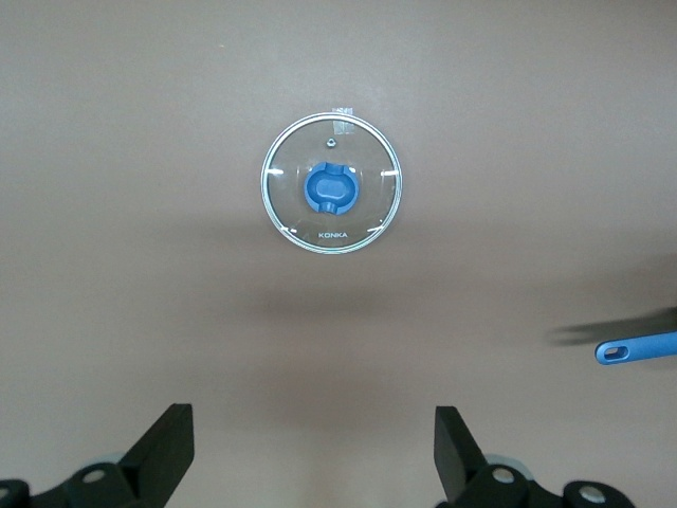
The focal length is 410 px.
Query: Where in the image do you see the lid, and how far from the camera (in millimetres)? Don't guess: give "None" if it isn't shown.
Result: column 333, row 197, 483 mm
